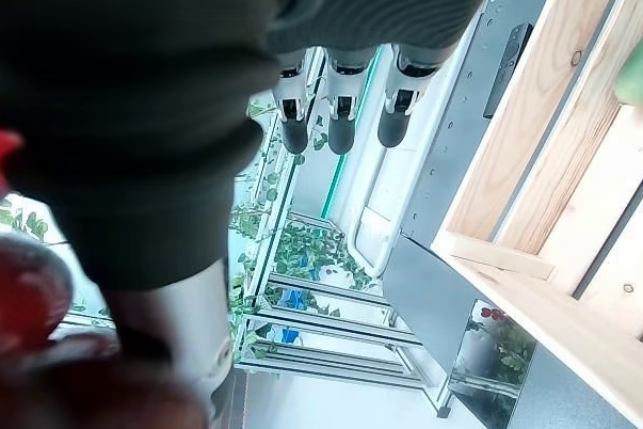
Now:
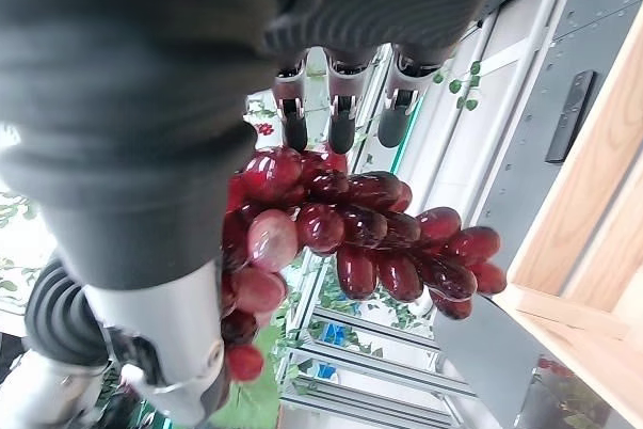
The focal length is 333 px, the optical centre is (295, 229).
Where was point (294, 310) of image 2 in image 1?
[250, 277]
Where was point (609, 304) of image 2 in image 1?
[535, 248]
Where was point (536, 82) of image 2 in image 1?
[478, 38]
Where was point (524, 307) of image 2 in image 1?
[456, 252]
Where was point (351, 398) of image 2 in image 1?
[311, 357]
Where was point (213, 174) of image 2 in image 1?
on the gripper
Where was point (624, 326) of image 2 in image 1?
[548, 266]
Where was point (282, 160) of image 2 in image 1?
moved
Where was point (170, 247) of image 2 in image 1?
on the gripper
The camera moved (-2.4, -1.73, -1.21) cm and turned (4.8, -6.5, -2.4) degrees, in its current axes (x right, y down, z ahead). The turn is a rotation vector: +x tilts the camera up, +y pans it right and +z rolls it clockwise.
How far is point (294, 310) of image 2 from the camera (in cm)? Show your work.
Same point in image 1: (250, 277)
Lens distortion: small
With the camera's turn undone = (250, 277) rotated by (-4.8, 6.5, 2.4) degrees = (285, 304)
Parallax in x = 285 - 294 = -9 px, too small to triangulate
Estimated depth ≈ 98.8 cm
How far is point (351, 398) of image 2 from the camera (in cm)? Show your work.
Same point in image 1: (311, 357)
Lens distortion: small
With the camera's turn undone = (311, 357) rotated by (-4.8, 6.5, 2.4) degrees = (344, 393)
Parallax in x = 344 - 351 = -7 px, too small to triangulate
Estimated depth ≈ 102.8 cm
